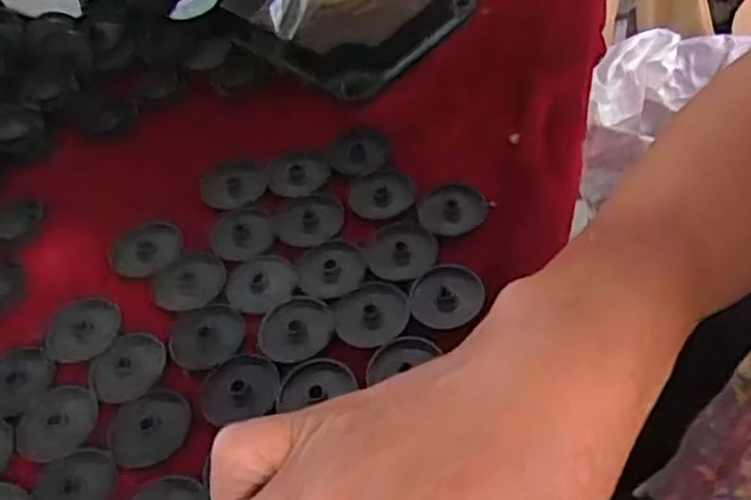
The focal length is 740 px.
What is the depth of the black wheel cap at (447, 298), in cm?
33.4
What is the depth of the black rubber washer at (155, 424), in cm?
30.7
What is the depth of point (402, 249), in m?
0.35
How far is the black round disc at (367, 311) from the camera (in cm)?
33.2
